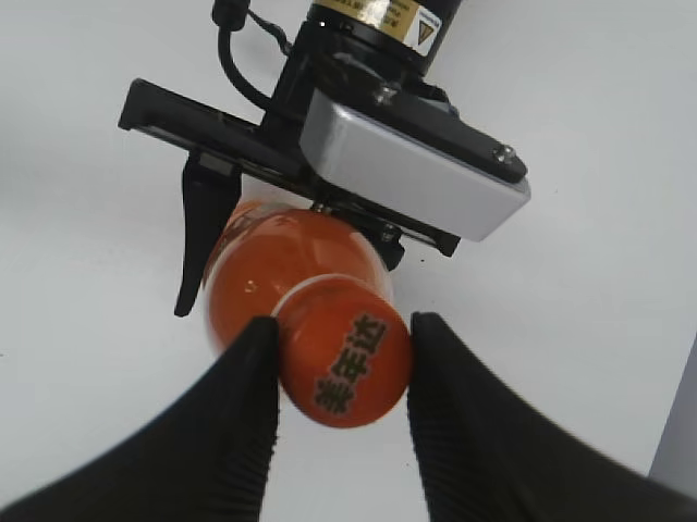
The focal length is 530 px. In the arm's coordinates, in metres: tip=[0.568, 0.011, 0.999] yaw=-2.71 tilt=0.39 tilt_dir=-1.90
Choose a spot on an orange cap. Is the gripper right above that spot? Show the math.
Orange cap: at (346, 364)
Spot straight below the gripper: (345, 353)
Error right in the image ≈ -0.003 m
Error up in the image ≈ 0.000 m
Image right, in the arm's axes = (cos(yaw), sin(yaw)) = (cos(-2.71), sin(-2.71)) = (-0.908, -0.418)
Image up, in the arm's axes = (-sin(yaw), cos(yaw)) = (0.418, -0.908)
Move = error right × image right + error up × image up = -0.003 × (-0.908, -0.418) + 0.000 × (0.418, -0.908) = (0.003, 0.001) m
Goal = tip + move = (0.568, 0.011) + (0.003, 0.001) = (0.571, 0.012) m
Length of the move = √(0.003² + 0.001²) = 0.003 m
Lined up (within 0.02 m)? 0.003 < 0.02, so yes
